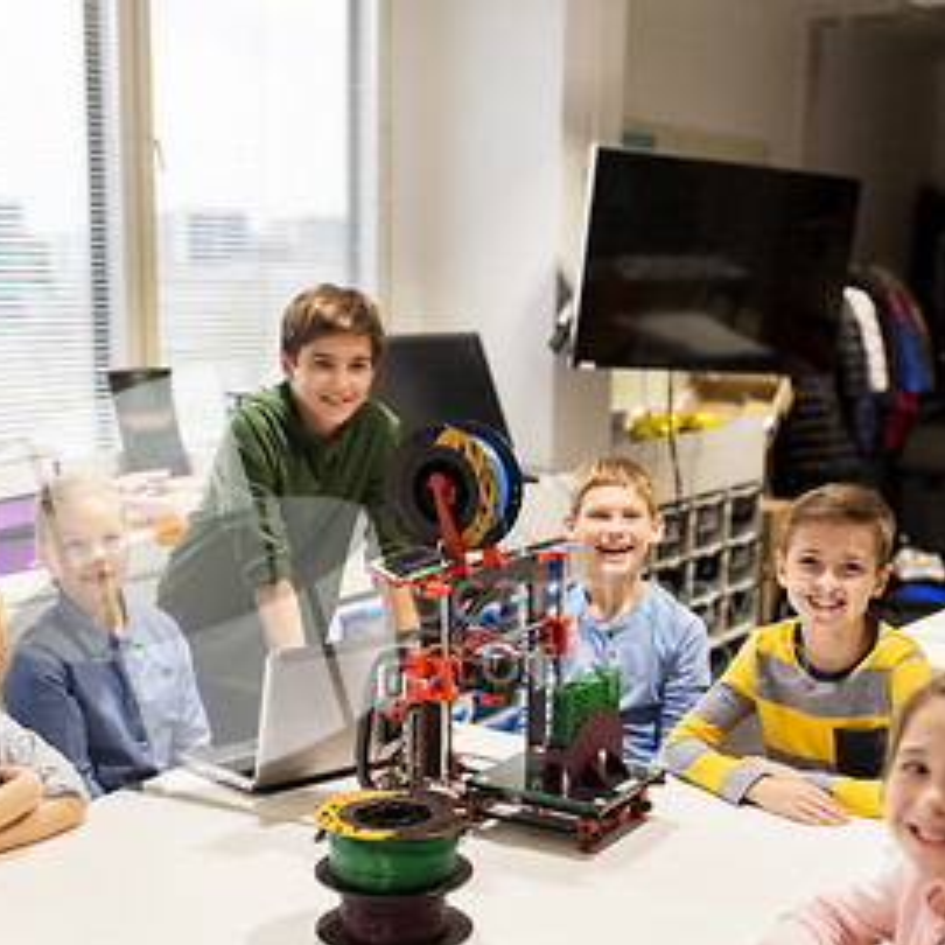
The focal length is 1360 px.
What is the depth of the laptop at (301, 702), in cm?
205.5
